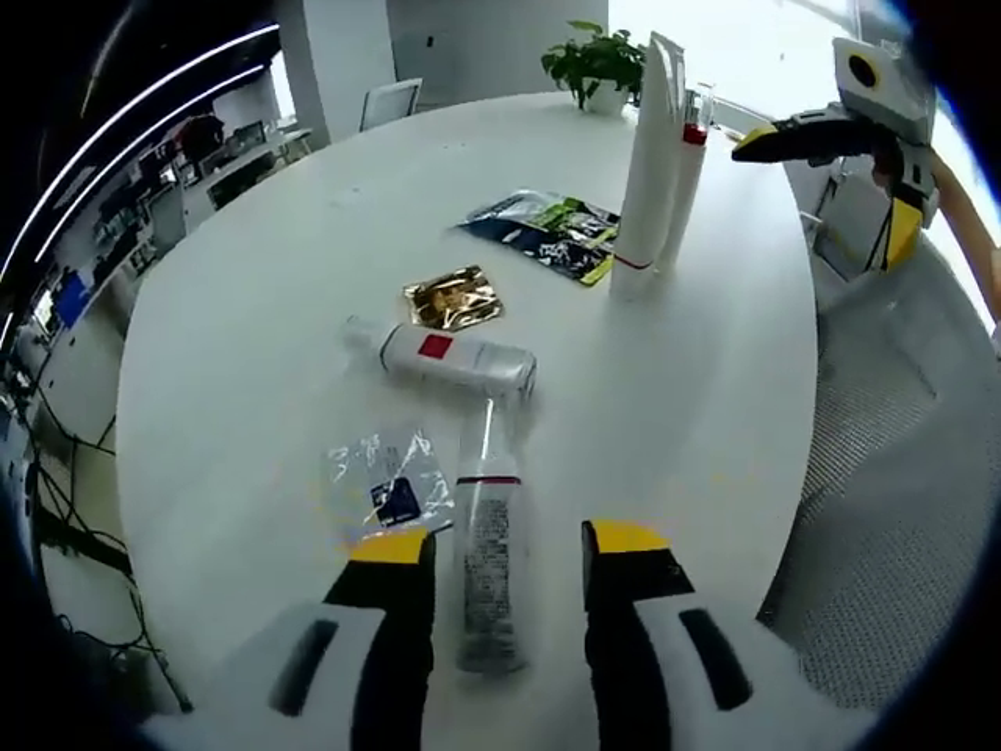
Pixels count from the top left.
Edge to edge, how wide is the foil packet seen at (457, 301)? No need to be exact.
I'd estimate 6 centimetres.

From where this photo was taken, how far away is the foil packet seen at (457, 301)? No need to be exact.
Looks like 23 centimetres.

